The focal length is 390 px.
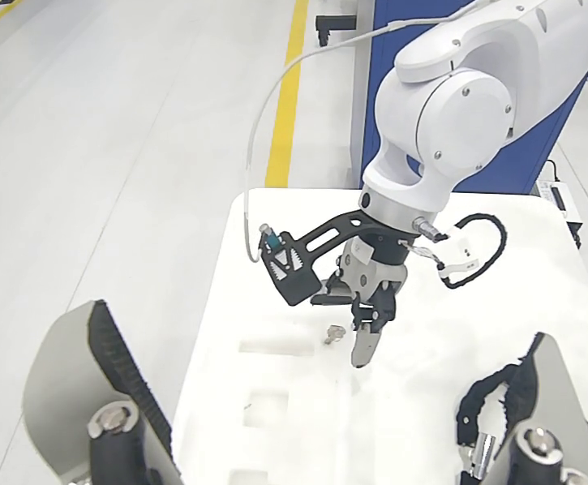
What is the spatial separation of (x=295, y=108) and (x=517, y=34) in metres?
2.00

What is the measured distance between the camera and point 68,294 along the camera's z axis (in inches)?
55.98

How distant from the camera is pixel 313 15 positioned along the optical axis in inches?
120.05

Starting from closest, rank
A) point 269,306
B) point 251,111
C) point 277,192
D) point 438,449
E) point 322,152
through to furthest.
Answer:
point 438,449 → point 269,306 → point 277,192 → point 322,152 → point 251,111

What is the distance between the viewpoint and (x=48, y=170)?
1.95 m

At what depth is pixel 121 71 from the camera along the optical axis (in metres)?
2.60

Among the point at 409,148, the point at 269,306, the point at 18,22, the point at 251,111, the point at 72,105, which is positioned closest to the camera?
the point at 409,148

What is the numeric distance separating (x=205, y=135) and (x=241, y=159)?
278 millimetres

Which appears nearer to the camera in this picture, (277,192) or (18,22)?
(277,192)

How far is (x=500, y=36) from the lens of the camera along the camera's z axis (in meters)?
0.29

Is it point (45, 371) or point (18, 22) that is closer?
point (45, 371)

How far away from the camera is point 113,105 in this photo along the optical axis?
232.1 centimetres

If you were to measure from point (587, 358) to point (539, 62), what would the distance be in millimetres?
407

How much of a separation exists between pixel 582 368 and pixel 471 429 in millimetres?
200

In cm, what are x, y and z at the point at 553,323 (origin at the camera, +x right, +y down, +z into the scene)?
(37.7, 11.2, 51.8)

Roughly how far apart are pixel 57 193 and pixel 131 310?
0.80 meters

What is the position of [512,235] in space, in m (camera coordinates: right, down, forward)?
(0.373, -0.015, 0.644)

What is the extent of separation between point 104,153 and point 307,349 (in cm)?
186.7

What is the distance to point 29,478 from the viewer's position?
98.5cm

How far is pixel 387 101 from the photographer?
0.34m

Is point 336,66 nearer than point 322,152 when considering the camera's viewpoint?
No

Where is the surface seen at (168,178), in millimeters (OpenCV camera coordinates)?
(-554, -275, 1844)

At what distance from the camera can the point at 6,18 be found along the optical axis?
11.449 ft
